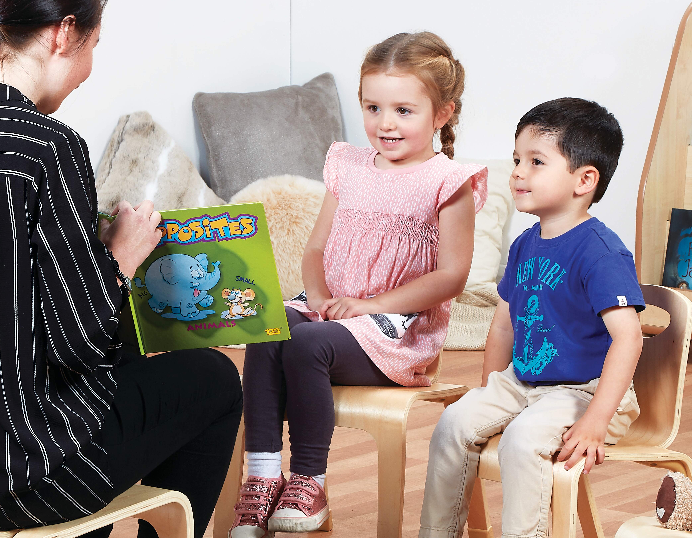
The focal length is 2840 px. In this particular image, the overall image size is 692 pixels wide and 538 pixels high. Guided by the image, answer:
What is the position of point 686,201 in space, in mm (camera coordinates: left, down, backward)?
(-967, -192, -8098)

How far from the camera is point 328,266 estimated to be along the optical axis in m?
4.98

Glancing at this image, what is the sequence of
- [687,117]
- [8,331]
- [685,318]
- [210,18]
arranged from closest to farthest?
[8,331] → [685,318] → [687,117] → [210,18]

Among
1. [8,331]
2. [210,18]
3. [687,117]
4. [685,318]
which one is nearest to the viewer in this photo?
[8,331]

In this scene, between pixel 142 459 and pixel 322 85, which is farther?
pixel 322 85

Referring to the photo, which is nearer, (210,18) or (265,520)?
(265,520)

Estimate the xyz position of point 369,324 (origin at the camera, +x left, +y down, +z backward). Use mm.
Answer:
(-38, 89, -4606)

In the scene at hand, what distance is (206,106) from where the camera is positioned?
9.31 metres

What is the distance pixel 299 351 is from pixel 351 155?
65cm

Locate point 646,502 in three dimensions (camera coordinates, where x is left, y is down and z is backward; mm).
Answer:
(-574, 446, -5434)

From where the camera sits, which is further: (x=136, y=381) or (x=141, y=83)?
(x=141, y=83)

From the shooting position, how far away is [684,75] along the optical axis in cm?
800

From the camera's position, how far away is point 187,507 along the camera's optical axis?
11.6ft

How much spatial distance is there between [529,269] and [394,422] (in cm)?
34

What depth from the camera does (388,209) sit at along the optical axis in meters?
4.82

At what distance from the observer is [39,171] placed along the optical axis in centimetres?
315

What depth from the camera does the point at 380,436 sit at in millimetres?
4507

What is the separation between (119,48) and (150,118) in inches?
9.4

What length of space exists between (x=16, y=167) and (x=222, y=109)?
20.3ft

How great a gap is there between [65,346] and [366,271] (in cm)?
168

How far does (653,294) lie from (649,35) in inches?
165

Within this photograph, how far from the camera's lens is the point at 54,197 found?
125 inches

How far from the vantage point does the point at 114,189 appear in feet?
28.3
